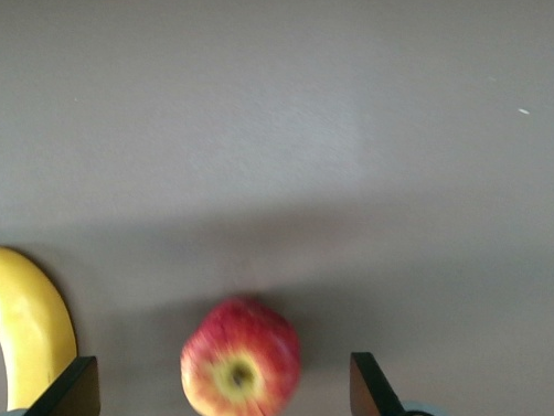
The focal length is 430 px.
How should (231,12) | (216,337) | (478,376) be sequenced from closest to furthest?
(216,337)
(231,12)
(478,376)

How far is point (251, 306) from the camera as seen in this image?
0.873 ft

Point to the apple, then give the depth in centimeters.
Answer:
[241,364], 23.8 centimeters

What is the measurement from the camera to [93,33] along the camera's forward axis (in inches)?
10.64

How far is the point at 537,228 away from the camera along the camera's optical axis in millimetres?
284

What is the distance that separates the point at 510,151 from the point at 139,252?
9.85 inches

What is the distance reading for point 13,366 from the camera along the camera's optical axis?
10.07 inches

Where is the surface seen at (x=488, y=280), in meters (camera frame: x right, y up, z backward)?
(0.138, -0.048, -0.286)

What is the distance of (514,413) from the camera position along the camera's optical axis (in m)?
0.293

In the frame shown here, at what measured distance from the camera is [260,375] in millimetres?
237

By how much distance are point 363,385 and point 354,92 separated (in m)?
0.194

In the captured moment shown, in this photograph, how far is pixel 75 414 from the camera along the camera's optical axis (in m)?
0.128

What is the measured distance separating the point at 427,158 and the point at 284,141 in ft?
0.305

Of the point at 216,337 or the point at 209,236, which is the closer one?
the point at 216,337

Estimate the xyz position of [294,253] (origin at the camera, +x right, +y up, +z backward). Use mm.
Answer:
(11, -30, -284)

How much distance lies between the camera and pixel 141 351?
28.8 centimetres

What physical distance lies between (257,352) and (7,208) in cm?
19.5

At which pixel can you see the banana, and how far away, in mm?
(21,320), 259 mm
